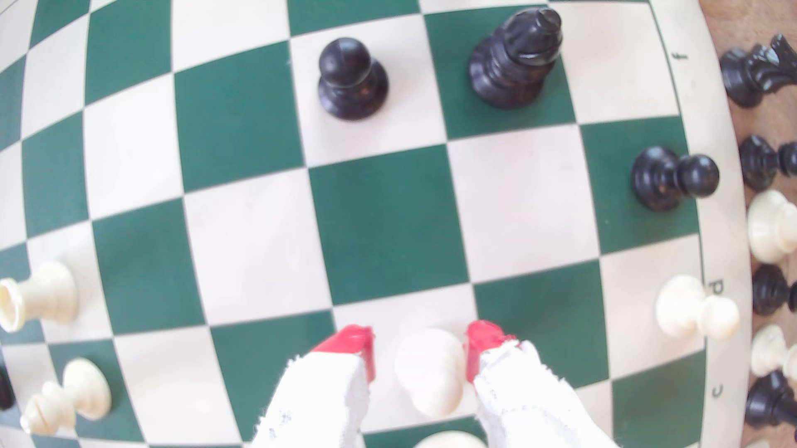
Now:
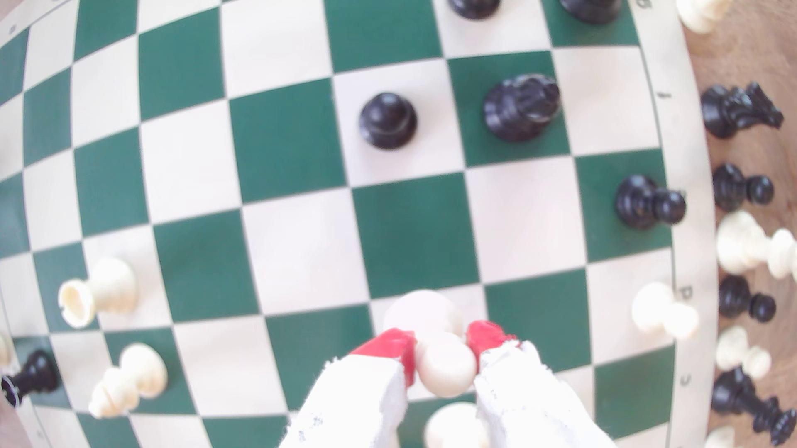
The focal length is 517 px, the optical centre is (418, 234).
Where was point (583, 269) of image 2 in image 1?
[596, 262]
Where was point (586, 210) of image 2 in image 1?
[597, 189]
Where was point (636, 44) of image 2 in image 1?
[645, 0]
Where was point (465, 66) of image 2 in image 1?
[445, 22]
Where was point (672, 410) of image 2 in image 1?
[703, 428]
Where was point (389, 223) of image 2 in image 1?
[355, 209]
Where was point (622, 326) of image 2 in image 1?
[645, 330]
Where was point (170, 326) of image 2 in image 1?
[111, 338]
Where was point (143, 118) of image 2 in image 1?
[87, 102]
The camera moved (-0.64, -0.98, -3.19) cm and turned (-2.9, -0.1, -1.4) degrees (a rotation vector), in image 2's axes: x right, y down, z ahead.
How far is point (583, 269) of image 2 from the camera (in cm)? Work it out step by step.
Match in image 1: (596, 262)
Lens distortion: too large to triangulate
Estimated depth ≈ 16.6 cm
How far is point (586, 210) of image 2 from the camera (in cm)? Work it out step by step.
Match in image 1: (597, 189)
Lens distortion: too large to triangulate
Estimated depth ≈ 16.4 cm
